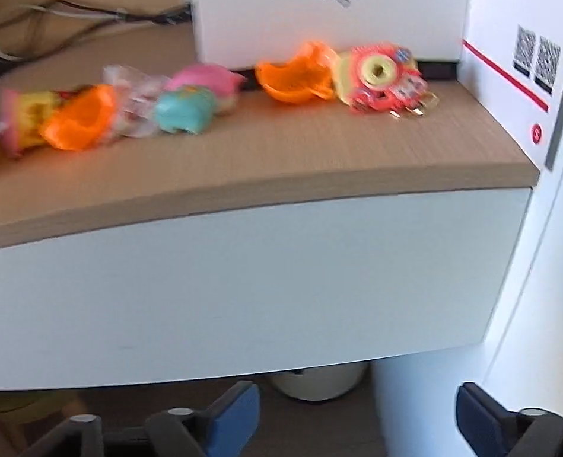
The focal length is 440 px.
Operator: Find the distance between the point at (139, 400) and the point at (108, 243). (Unit: mm)
Robot: 950 mm.
Operator: Find the distance between the point at (333, 259) and the point at (455, 270). (Unit: mm)
Robot: 88 mm.
Operator: Find the distance between the point at (554, 146) and the point at (212, 237). (Unit: mm)
Robot: 221 mm.
Operator: What's the z-distance of the point at (108, 243) from the camera? (Unit: mm)
Robot: 261 mm.
Operator: Please verify whether the lens is less than 100 mm from the point at (333, 259).
Robot: No.
Operator: Measured from the camera, is the point at (139, 400) farther than the point at (212, 237)?
Robot: Yes.
